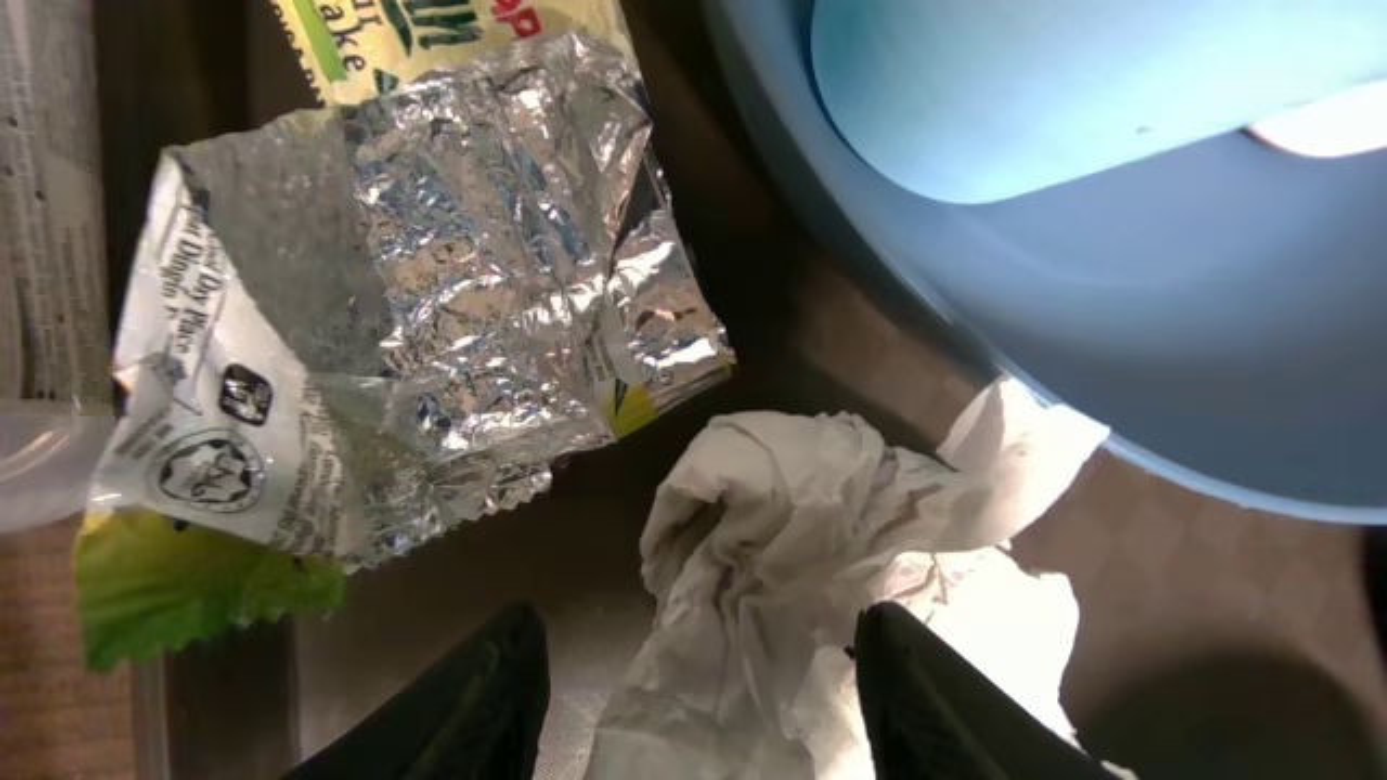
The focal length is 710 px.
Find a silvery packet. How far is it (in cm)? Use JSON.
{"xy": [454, 282], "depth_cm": 11.3}
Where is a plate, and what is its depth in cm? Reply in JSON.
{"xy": [1128, 326], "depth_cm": 13.8}
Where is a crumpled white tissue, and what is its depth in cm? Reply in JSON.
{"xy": [813, 540], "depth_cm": 9.3}
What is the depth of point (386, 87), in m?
0.112
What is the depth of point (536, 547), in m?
0.119
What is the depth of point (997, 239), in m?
0.138
